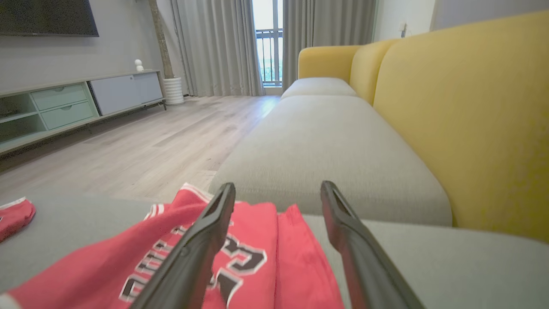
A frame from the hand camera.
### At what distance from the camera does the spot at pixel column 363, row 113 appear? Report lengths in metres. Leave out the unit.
0.920

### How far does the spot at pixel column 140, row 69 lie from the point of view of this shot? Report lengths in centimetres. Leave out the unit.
254.1

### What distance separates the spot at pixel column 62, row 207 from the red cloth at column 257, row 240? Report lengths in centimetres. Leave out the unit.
37.7

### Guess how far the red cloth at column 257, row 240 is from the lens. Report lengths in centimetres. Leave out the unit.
25.1

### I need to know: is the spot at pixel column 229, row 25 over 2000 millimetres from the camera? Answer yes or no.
yes

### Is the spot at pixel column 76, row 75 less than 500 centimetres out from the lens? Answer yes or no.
yes

